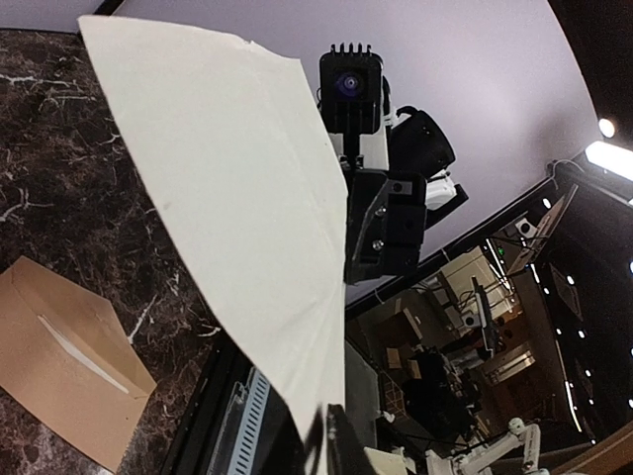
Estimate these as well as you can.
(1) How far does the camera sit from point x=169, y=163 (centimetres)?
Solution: 6.5 centimetres.
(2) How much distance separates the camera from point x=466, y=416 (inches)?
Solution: 122.2 inches.
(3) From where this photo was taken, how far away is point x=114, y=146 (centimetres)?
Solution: 53.8 centimetres.
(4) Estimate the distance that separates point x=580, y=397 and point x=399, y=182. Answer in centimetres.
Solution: 611.3 centimetres.
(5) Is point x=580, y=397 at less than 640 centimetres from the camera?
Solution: Yes.
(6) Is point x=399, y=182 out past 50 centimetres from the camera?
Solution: No.
